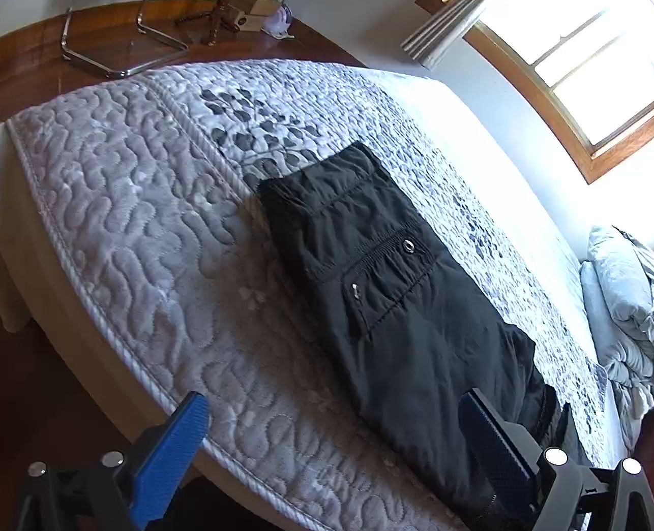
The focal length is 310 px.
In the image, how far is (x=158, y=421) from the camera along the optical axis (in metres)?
0.167

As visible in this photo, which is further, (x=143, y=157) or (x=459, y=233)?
(x=459, y=233)

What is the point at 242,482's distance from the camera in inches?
6.35

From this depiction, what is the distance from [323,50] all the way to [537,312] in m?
2.227

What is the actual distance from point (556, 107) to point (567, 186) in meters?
0.532

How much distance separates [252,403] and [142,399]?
77mm

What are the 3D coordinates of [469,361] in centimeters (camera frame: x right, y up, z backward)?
(13.8, -9.0, -26.9)

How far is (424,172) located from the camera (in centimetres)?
54.5

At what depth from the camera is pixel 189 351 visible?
0.184m

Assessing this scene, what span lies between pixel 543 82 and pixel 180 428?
2328 mm

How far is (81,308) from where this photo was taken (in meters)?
0.165

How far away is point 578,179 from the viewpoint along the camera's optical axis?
4.901ft

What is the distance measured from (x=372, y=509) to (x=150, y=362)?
198 millimetres

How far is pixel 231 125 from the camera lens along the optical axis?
12.32 inches

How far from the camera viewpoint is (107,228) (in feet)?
0.627

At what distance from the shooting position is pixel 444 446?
0.703 feet

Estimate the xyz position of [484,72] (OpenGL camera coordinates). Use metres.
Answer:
(0.976, 1.273, -1.528)

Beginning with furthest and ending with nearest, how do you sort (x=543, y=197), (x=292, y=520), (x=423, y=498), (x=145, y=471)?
(x=543, y=197)
(x=423, y=498)
(x=292, y=520)
(x=145, y=471)

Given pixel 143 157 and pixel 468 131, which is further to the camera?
pixel 468 131

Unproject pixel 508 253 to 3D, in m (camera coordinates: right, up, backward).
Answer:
(0.412, 0.037, -0.626)

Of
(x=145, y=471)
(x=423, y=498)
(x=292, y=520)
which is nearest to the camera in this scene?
(x=145, y=471)

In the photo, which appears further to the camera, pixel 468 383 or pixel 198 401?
pixel 468 383

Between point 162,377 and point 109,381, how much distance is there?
0.063 meters
